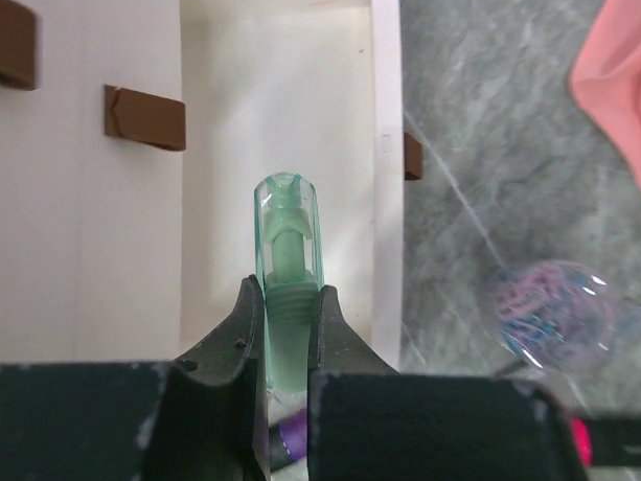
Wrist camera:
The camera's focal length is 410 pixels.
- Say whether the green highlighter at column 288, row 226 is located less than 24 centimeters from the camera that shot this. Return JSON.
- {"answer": true}
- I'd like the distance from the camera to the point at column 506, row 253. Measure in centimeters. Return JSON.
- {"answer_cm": 27}
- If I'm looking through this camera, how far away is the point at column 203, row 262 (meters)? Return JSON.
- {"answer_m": 0.29}
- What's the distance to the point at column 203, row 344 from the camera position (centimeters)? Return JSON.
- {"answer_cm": 9}
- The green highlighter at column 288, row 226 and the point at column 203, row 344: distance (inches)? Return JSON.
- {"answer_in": 2}
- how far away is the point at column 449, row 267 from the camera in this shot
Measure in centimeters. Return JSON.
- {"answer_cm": 27}
